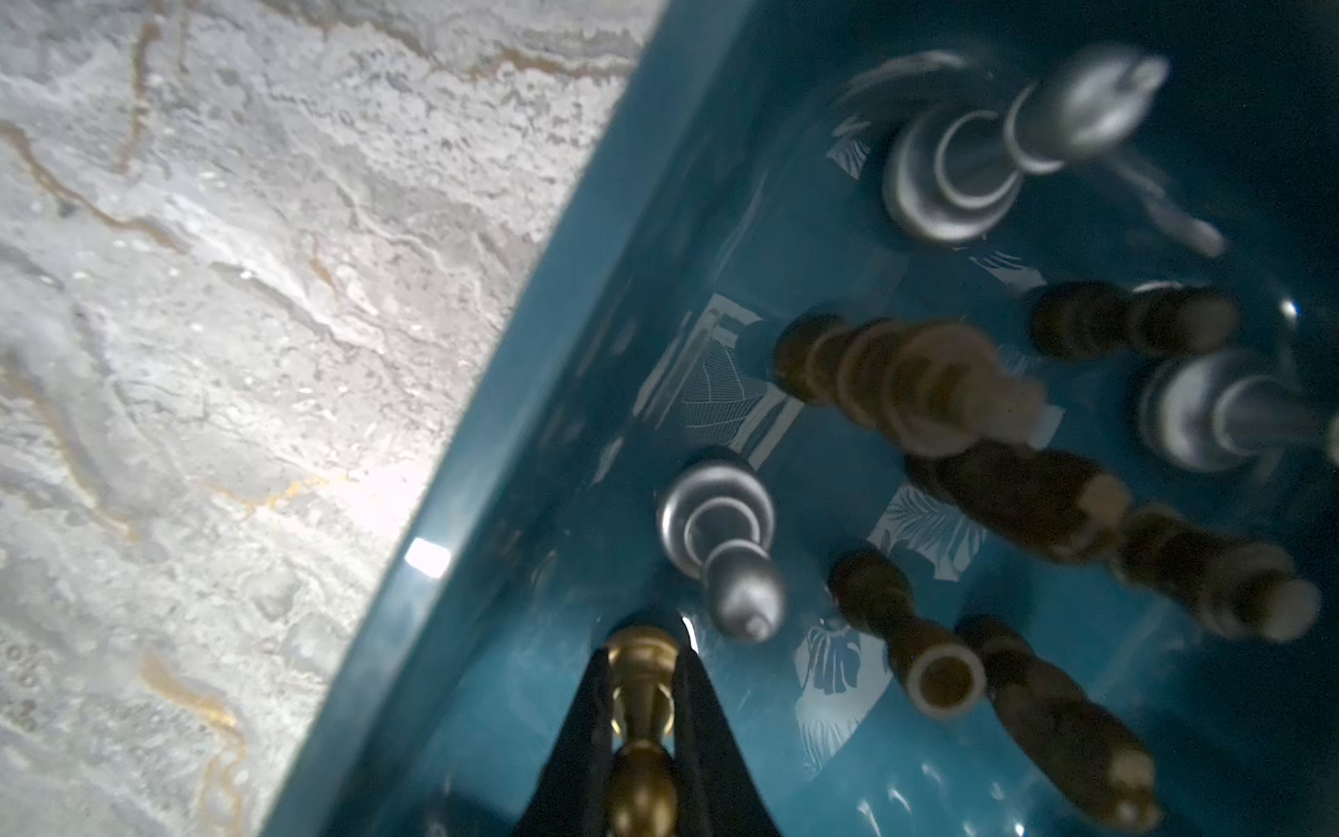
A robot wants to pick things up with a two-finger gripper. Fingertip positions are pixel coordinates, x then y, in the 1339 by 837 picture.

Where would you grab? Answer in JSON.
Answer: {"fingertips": [[813, 593], [959, 612]]}

